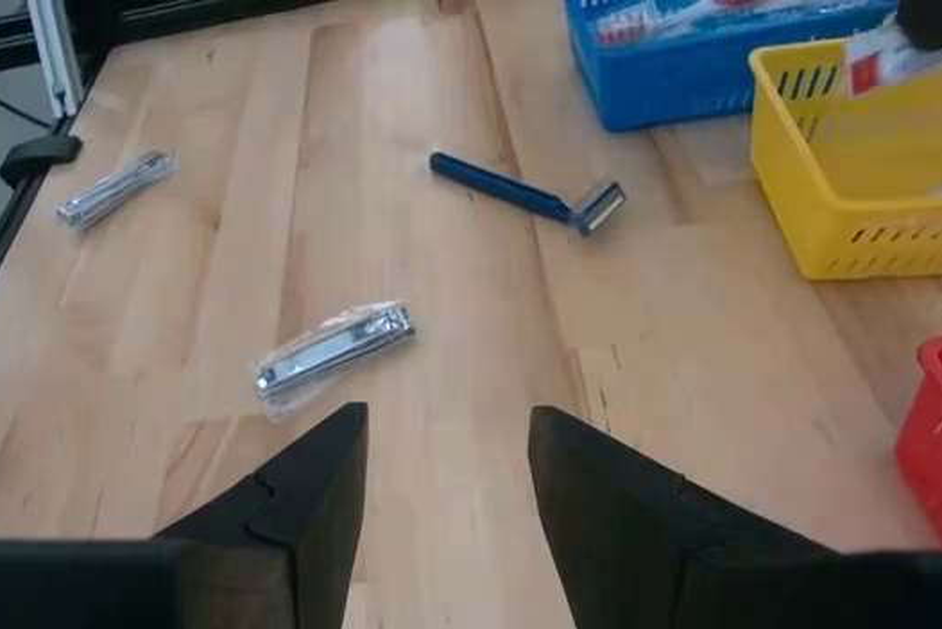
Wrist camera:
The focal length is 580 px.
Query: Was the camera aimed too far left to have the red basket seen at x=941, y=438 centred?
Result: Yes.
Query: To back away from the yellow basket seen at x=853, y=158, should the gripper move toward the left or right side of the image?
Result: Left.
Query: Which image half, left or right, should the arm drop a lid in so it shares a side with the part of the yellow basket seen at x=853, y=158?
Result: Right.
